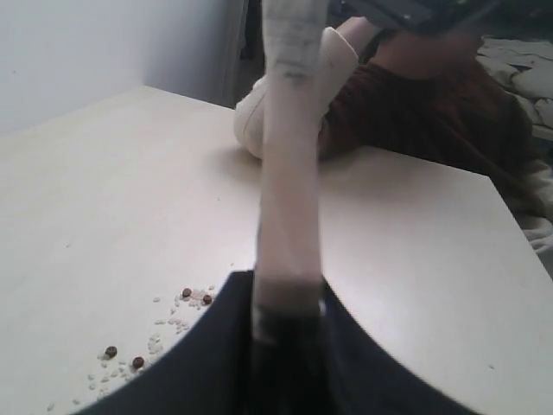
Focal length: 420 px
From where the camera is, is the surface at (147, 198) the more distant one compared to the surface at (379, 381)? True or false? true
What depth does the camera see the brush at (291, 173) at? 8.6 cm
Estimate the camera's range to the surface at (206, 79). 115.6 cm
